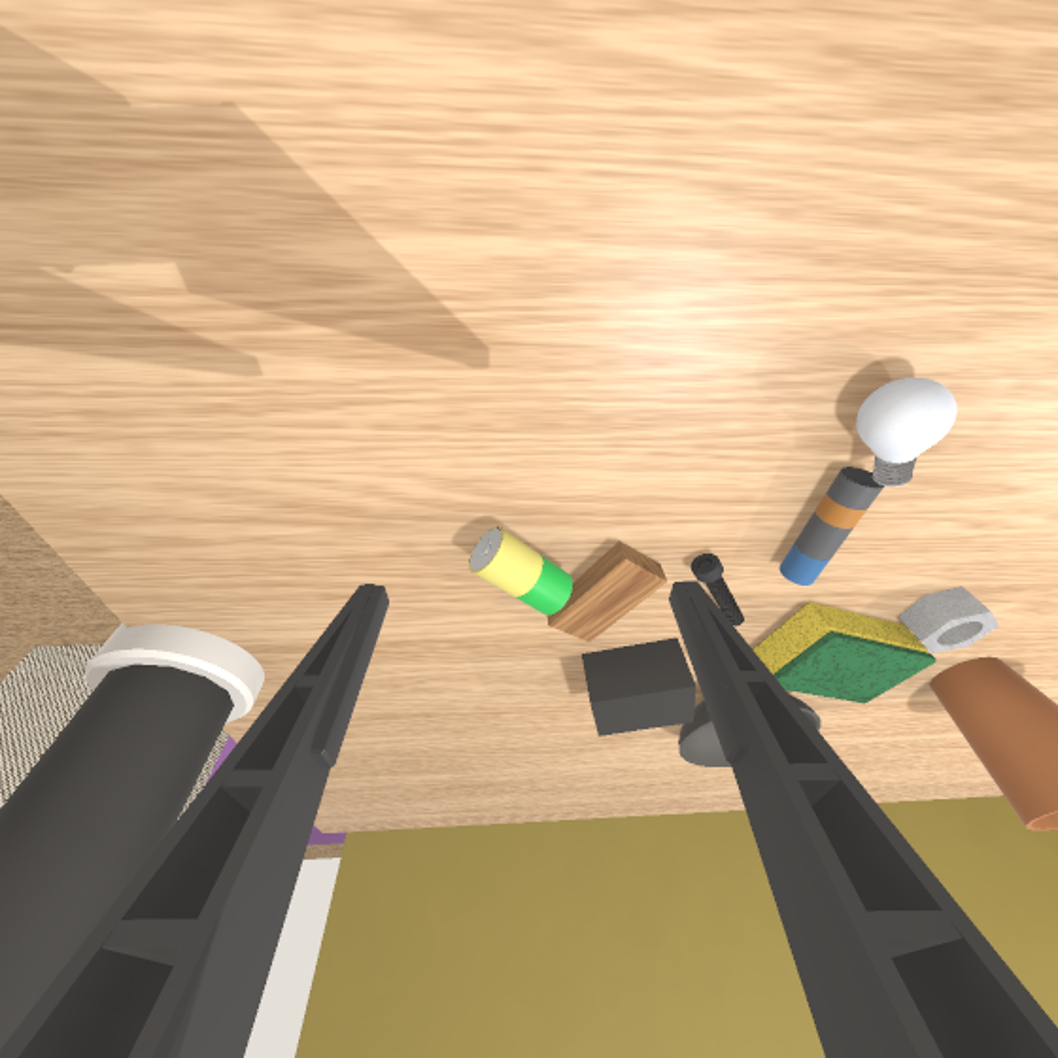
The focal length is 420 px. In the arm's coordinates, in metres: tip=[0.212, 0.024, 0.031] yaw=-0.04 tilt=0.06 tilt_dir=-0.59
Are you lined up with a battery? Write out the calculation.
Battery: pixel (520, 571)
Where the gripper would land: (515, 415)
Offset right in the picture ≈ 0.000 m
Offset up in the picture ≈ -0.069 m
Picture right, in the arm's axes = (cos(yaw), sin(yaw)) = (cos(-0.04), sin(-0.04)) = (0.999, -0.040)
Picture up, in the arm's axes = (-sin(yaw), cos(yaw)) = (0.040, 0.999)
Move = offset right * picture right + offset up * picture up = 0.000 * (0.999, -0.040) + (-0.069) * (0.040, 0.999) = (-0.003, -0.069) m
New position = tip + move = (0.212, 0.024) + (-0.003, -0.069) = (0.209, -0.045) m
Distance to move = sqrt((-0.003)^2 + (-0.069)^2) = 0.069 m
Lined up (within 0.02 m)? 0.069 >= 0.02, so no
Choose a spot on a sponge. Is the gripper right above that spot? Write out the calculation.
Sponge: pixel (841, 654)
Where the gripper would land: (515, 415)
Offset right in the picture ≈ 0.195 m
Offset up in the picture ≈ -0.147 m
Picture right, in the arm's axes = (cos(yaw), sin(yaw)) = (cos(-0.04), sin(-0.04)) = (0.999, -0.040)
Picture up, in the arm's axes = (-sin(yaw), cos(yaw)) = (0.040, 0.999)
Move = offset right * picture right + offset up * picture up = 0.195 * (0.999, -0.040) + (-0.147) * (0.040, 0.999) = (0.189, -0.155) m
New position = tip + move = (0.212, 0.024) + (0.189, -0.155) = (0.401, -0.131) m
Distance to move = sqrt(0.189^2 + (-0.155)^2) = 0.244 m
Lined up (within 0.02 m)? 0.244 >= 0.02, so no
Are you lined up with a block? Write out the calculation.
Block: pixel (607, 592)
Where the gripper would land: (515, 415)
Offset right in the picture ≈ 0.047 m
Offset up in the picture ≈ -0.095 m
Picture right, in the arm's axes = (cos(yaw), sin(yaw)) = (cos(-0.04), sin(-0.04)) = (0.999, -0.040)
Picture up, in the arm's axes = (-sin(yaw), cos(yaw)) = (0.040, 0.999)
Move = offset right * picture right + offset up * picture up = 0.047 * (0.999, -0.040) + (-0.095) * (0.040, 0.999) = (0.043, -0.097) m
New position = tip + move = (0.212, 0.024) + (0.043, -0.097) = (0.255, -0.073) m
Distance to move = sqrt(0.043^2 + (-0.097)^2) = 0.106 m
Lined up (within 0.02 m)? 0.106 >= 0.02, so no
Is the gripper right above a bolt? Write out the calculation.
Bolt: pixel (711, 575)
Where the gripper would land: (515, 415)
Offset right in the picture ≈ 0.102 m
Offset up in the picture ≈ -0.086 m
Picture right, in the arm's axes = (cos(yaw), sin(yaw)) = (cos(-0.04), sin(-0.04)) = (0.999, -0.040)
Picture up, in the arm's axes = (-sin(yaw), cos(yaw)) = (0.040, 0.999)
Move = offset right * picture right + offset up * picture up = 0.102 * (0.999, -0.040) + (-0.086) * (0.040, 0.999) = (0.098, -0.090) m
New position = tip + move = (0.212, 0.024) + (0.098, -0.090) = (0.310, -0.066) m
Distance to move = sqrt(0.098^2 + (-0.090)^2) = 0.133 m
Lined up (within 0.02 m)? 0.133 >= 0.02, so no
